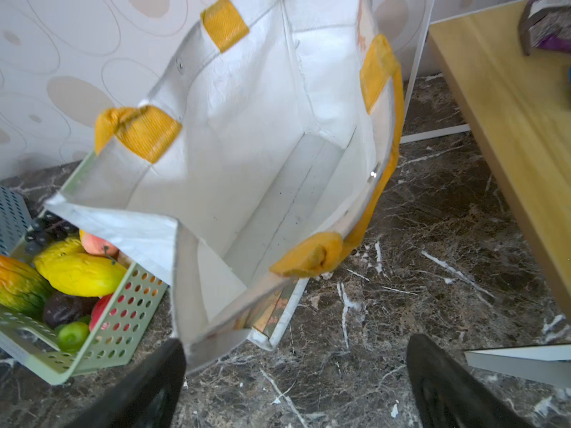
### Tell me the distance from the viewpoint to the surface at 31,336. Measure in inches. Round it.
13

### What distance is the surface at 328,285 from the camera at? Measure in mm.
310

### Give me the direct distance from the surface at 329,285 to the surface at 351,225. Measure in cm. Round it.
19

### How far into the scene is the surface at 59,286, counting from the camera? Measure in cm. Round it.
31

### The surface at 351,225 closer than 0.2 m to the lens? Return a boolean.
True

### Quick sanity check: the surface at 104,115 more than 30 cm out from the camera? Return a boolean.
False

